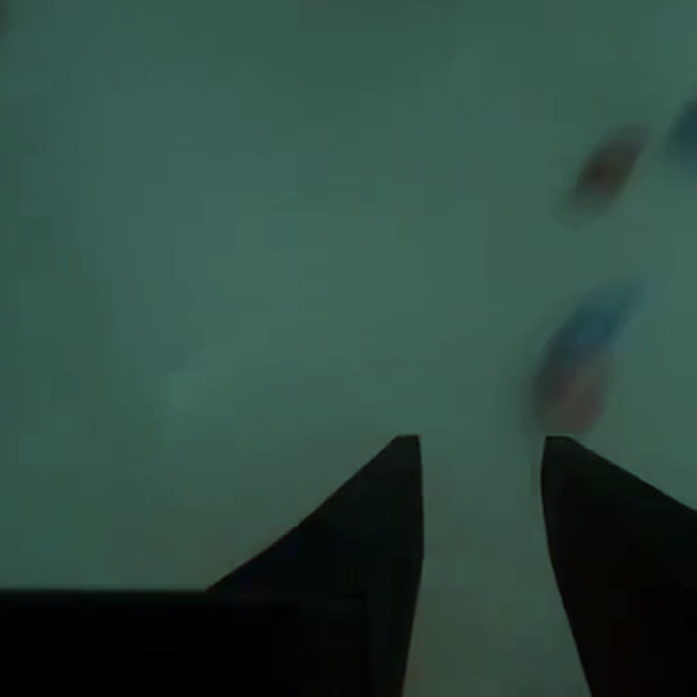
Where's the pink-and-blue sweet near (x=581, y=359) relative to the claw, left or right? Right
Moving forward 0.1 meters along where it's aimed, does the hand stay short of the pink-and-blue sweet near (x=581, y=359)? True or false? True
